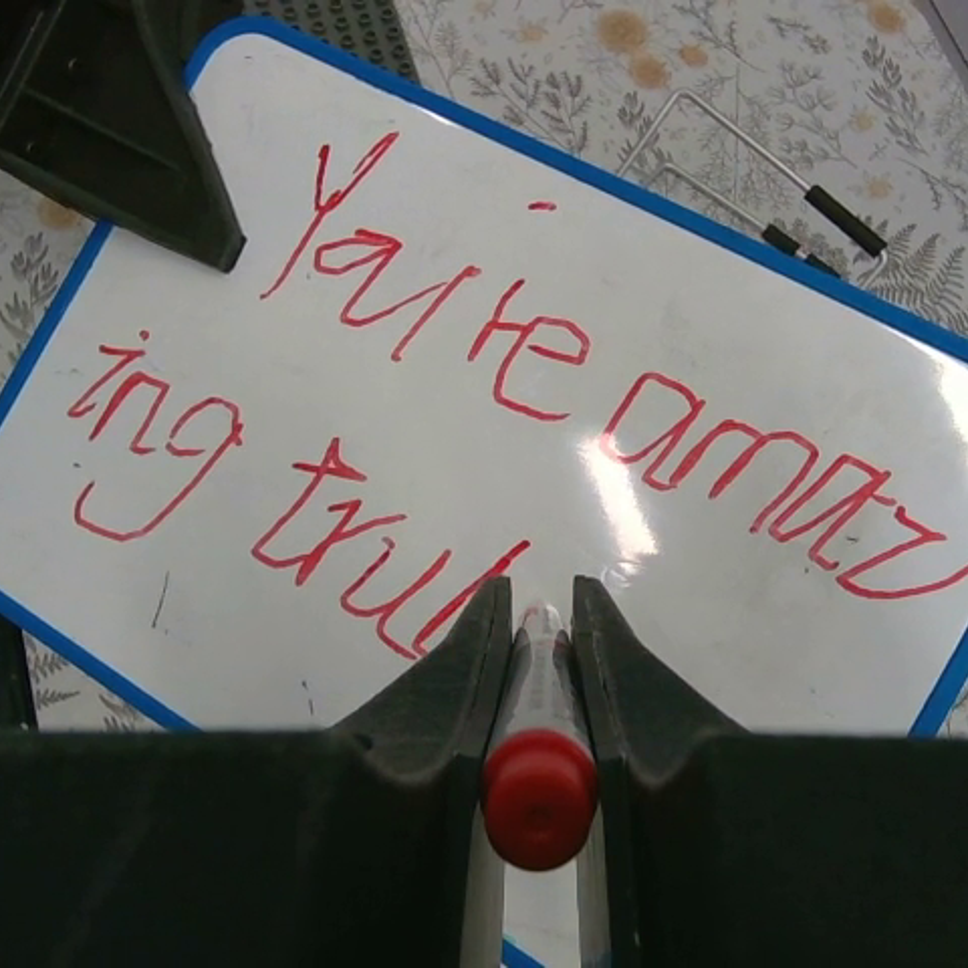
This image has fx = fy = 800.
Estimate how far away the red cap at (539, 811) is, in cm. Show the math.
Real span ≈ 1.2 cm
Edge pixels: (539, 731), (539, 870)
Span in the image = 870 − 731 = 139 px
Distance = focal length × real span ÷ span in the image = 800 × 1.2 ÷ 139 = 6.9 cm
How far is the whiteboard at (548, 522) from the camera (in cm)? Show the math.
Real span ≈ 29.5 cm
Edge pixels: (58, 299), (948, 705)
Span in the image = √((948 − 58)² + (705 − 299)²) = 978 px
Distance = focal length × real span ÷ span in the image = 800 × 29.5 ÷ 978 = 24.1 cm
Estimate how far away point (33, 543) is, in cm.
24.6
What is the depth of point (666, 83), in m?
0.567
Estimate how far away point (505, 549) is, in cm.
22.8
